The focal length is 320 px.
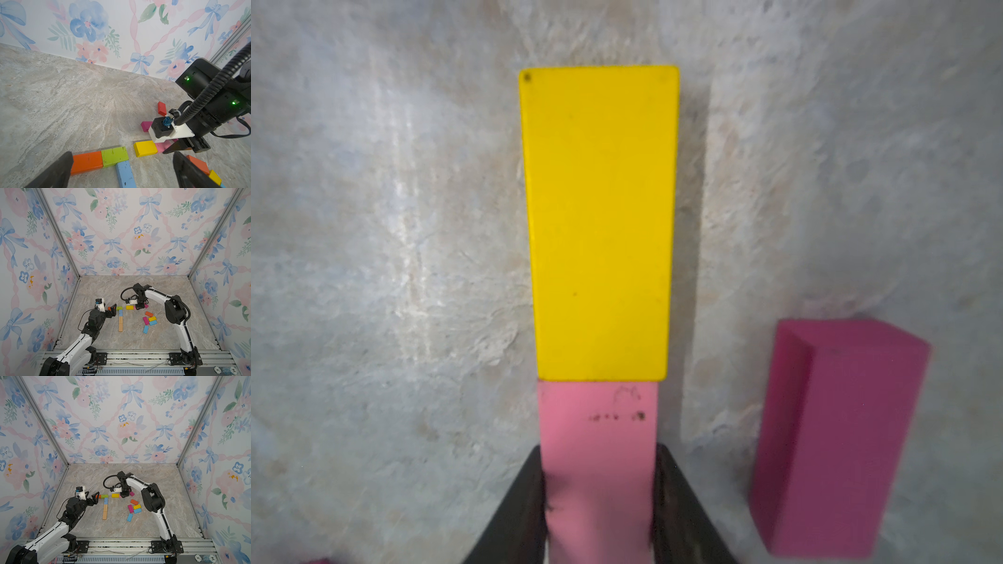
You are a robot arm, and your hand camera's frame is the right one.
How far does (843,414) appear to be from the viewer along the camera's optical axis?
8.0cm

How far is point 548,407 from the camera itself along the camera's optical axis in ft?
0.246

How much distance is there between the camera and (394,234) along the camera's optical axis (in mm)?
78

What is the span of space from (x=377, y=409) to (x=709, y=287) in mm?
102

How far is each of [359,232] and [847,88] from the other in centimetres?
12.5

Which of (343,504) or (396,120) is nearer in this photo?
(396,120)

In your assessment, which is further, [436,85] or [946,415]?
[946,415]

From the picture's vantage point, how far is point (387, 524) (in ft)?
0.324

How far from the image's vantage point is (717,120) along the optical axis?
0.077m

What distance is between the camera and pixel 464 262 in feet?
0.266

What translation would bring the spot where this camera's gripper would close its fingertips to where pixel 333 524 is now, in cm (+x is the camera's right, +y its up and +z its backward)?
(-9.0, -2.4, -0.2)

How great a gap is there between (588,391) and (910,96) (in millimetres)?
101

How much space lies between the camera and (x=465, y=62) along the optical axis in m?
0.070

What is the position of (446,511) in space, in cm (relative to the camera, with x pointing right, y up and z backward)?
(-5.9, -7.0, -9.9)

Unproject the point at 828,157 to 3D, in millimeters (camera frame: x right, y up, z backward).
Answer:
(49, 29, -82)

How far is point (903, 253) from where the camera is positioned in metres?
0.091

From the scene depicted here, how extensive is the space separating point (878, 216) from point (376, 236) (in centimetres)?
13.1

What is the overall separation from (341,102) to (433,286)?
0.045 metres

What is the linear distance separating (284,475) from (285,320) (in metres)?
0.049

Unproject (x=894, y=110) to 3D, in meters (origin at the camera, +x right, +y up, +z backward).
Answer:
(0.064, 0.038, -0.081)

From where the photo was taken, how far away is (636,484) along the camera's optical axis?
8.0 centimetres

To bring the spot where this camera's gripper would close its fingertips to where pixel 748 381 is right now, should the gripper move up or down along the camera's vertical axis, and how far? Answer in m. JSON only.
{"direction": "up", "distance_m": 0.023}

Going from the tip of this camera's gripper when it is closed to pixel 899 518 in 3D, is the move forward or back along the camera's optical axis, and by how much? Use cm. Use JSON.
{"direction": "forward", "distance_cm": 1.9}

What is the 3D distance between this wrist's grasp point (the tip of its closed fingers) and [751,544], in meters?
0.061
